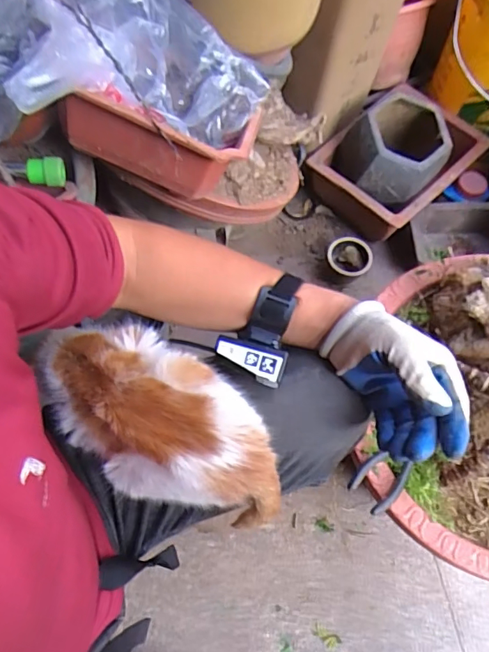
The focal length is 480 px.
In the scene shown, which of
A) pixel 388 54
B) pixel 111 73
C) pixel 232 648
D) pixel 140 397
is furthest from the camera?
pixel 388 54

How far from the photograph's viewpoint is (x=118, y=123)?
64.4cm

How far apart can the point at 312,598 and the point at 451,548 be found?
30.4cm

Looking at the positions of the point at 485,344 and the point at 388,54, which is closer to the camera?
the point at 485,344

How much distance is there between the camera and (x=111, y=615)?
0.454 m

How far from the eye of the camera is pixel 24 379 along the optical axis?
0.286 metres

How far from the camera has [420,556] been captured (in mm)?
783

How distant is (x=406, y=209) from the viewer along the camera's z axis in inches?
36.46

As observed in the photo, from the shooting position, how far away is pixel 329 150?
3.251 feet

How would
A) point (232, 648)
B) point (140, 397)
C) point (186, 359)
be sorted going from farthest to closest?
1. point (232, 648)
2. point (186, 359)
3. point (140, 397)

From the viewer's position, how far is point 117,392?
0.373 m

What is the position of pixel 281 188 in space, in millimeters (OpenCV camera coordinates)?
(62, -231, 831)

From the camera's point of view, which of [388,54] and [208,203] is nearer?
[208,203]

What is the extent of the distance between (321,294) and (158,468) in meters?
0.215

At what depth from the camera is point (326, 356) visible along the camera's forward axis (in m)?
0.469

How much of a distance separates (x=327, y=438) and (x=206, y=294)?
18.0 centimetres

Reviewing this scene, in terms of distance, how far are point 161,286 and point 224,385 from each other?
11.3 centimetres

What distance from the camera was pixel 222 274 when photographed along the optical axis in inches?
17.48

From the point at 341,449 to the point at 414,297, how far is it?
310mm

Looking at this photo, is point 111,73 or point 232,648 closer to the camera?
point 111,73

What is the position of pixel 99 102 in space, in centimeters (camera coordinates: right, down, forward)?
(-18.3, -28.0, 61.3)

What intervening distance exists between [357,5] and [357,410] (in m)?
0.668

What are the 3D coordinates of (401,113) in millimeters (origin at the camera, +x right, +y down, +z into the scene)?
(308, -415, 986)
